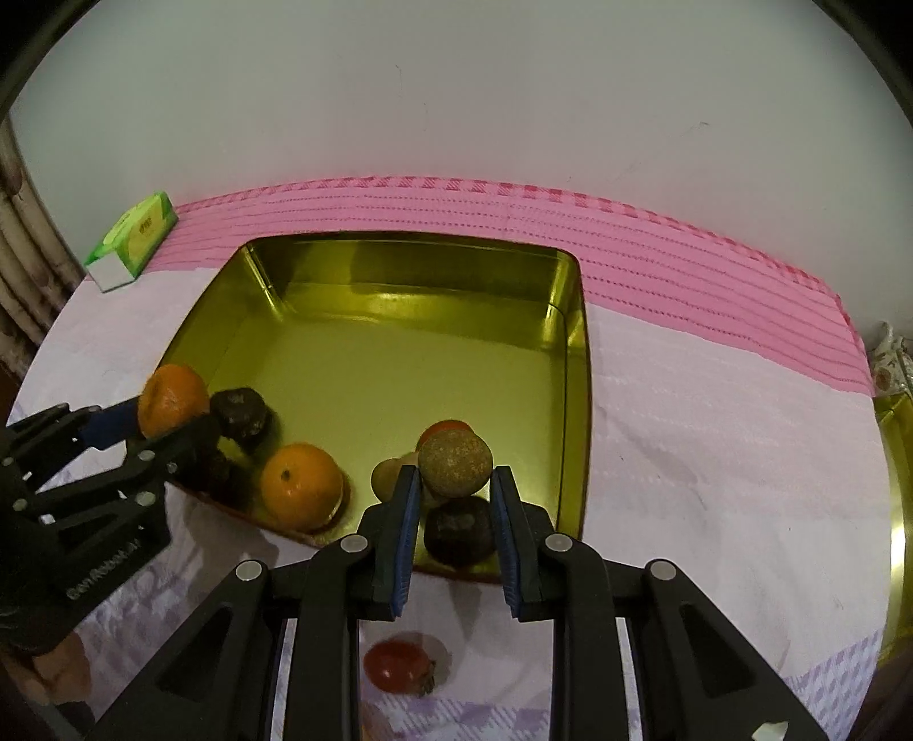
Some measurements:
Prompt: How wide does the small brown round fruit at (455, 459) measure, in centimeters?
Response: 2.4 centimeters

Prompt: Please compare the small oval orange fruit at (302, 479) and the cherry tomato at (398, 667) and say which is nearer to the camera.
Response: the cherry tomato

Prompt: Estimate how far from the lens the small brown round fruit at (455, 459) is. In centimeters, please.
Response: 11.0 centimeters

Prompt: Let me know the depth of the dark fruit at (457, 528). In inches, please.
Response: 5.2 inches

